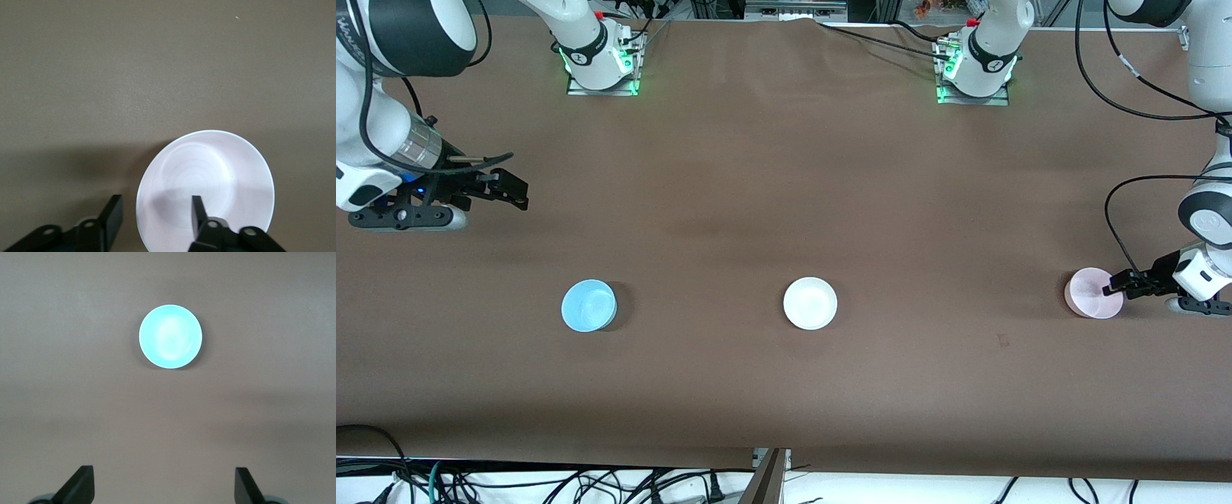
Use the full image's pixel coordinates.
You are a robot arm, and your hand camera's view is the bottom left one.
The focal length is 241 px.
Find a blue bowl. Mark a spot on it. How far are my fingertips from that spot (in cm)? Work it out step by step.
Where the fingertips would meet: pixel (166, 472), depth ≈ 16.4 cm
Blue bowl: pixel (170, 337), depth ≈ 48.5 cm
Forward = object depth - fingertip depth = 48.5 - 16.4 = 32.1 cm
Right of the fingertips ≈ -1.4 cm
Down from the fingertips ≈ -15.6 cm
Total distance = sqrt(forward^2 + right^2 + down^2) = sqrt(32.1^2 + (-1.4)^2 + (-15.6)^2) = 35.7 cm
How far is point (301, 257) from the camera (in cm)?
46.9
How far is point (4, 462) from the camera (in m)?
0.548
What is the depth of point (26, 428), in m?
0.534
